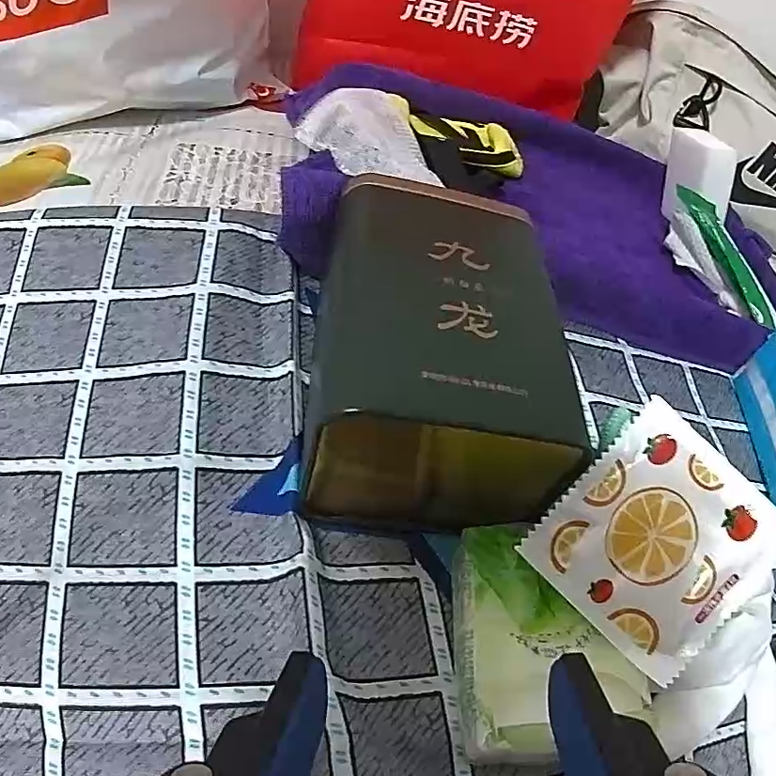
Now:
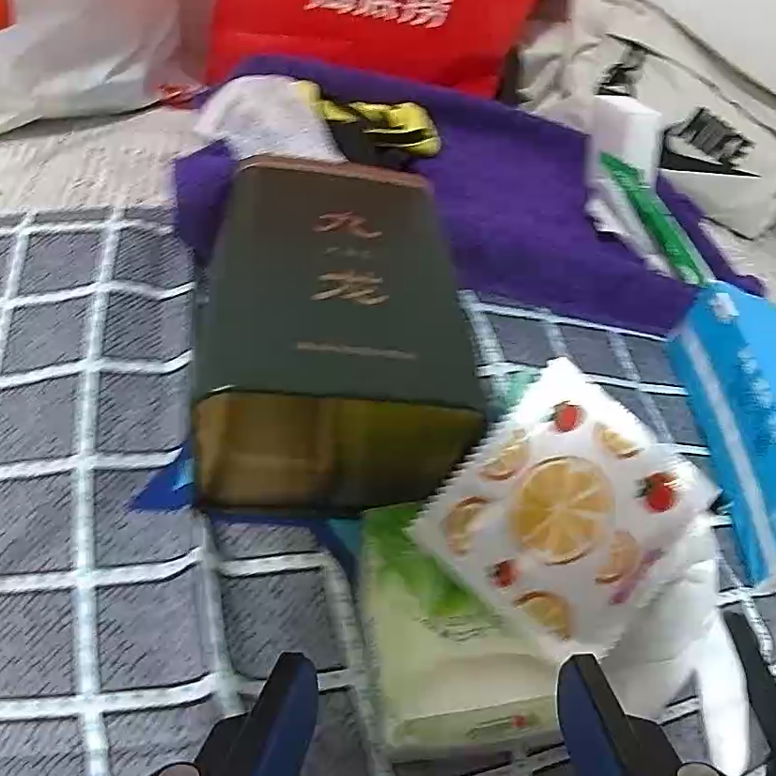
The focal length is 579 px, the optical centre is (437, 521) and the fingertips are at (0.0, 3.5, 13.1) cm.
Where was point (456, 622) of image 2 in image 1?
[546, 638]
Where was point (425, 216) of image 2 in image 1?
[530, 251]
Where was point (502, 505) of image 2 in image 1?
[601, 529]
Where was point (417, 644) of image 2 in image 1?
[509, 657]
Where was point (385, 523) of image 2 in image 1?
[482, 542]
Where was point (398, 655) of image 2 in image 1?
[492, 666]
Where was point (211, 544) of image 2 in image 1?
[313, 550]
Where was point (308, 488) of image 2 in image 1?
[402, 502]
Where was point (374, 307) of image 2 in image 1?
[488, 341]
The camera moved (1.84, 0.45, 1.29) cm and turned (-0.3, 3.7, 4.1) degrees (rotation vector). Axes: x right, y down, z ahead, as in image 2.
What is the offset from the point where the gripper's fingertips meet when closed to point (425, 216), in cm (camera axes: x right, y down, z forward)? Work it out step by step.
In image 1: (530, 251)
Lens distortion: too large to triangulate
Depth by eye ~ 18.5 cm
Right of the camera ~ -0.4 cm
Down from the camera ~ -10.8 cm
Offset = (right, down, depth) - fingertips = (-0.4, -10.8, 18.5) - (0.0, 3.5, 13.1) = (-0.4, -14.3, 5.4) cm
Would closing now pinch that exact spot? no
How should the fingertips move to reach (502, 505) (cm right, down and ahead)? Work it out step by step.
In image 1: (601, 529)
Lens distortion: too large to triangulate
Depth by eye ~ 15.7 cm
Right of the camera = (x - centre x) * depth / focal length = (502 - 437) * 15.7 / 579 = 1.8 cm
Down from the camera = (y - centre y) * depth / focal length = (505 - 521) * 15.7 / 579 = -0.4 cm
Offset = (right, down, depth) - fingertips = (1.8, -0.4, 15.7) - (0.0, 3.5, 13.1) = (1.8, -3.9, 2.6) cm
Would closing now pinch that exact spot? no
